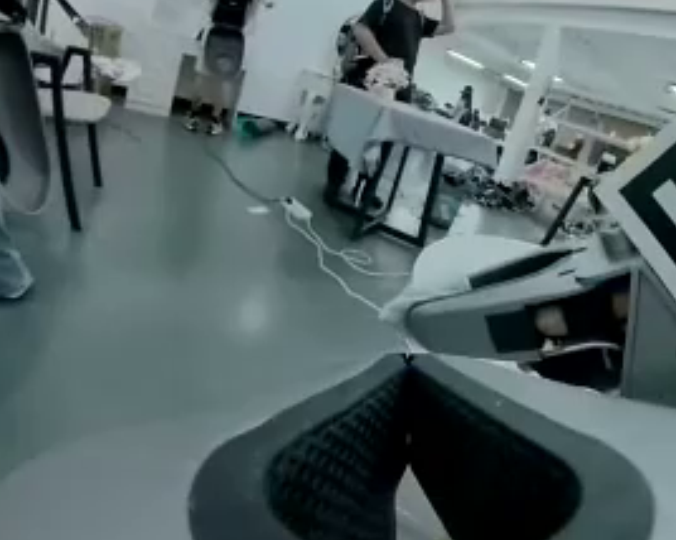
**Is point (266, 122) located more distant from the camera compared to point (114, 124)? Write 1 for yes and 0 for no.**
1

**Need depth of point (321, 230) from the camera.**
2.15 m

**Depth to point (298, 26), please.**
3.66 m

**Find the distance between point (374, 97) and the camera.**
1.76 m

